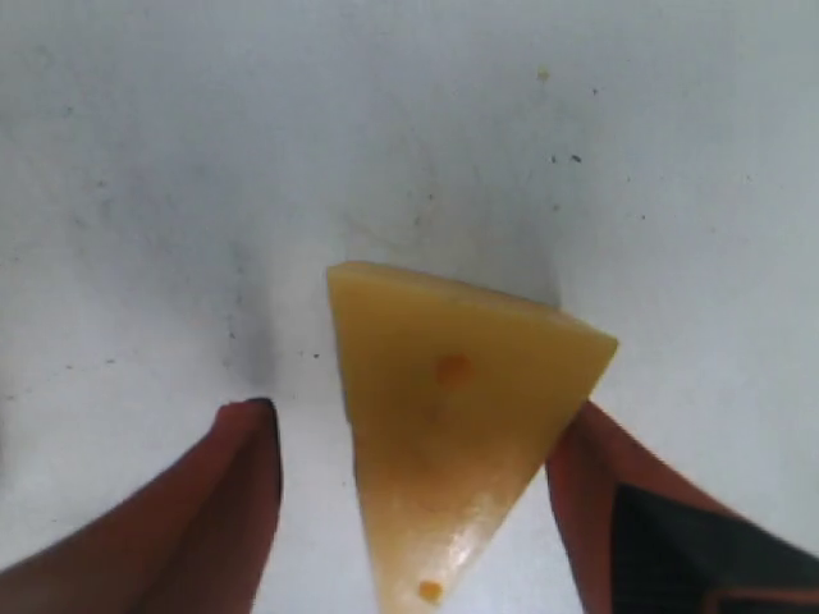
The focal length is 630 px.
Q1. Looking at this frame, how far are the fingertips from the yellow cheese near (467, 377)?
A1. About 2.1 centimetres

